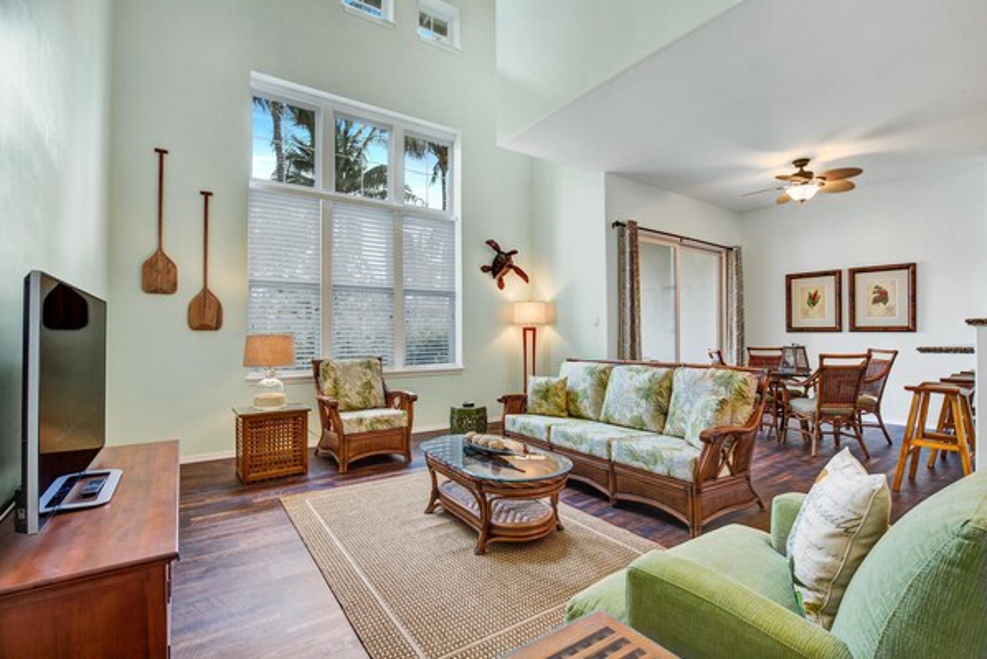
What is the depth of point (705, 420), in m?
2.883
